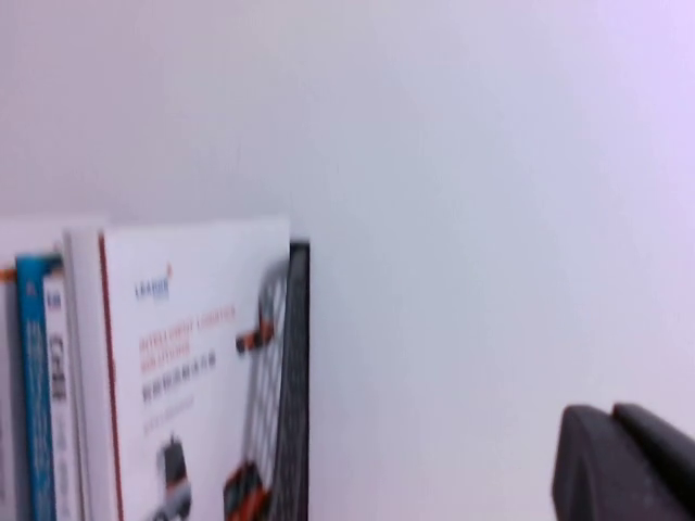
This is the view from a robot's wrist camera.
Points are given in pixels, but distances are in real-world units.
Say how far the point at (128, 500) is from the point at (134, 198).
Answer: 29.9 centimetres
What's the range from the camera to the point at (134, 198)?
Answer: 59.0 centimetres
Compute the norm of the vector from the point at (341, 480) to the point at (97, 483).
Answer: 28.6 centimetres
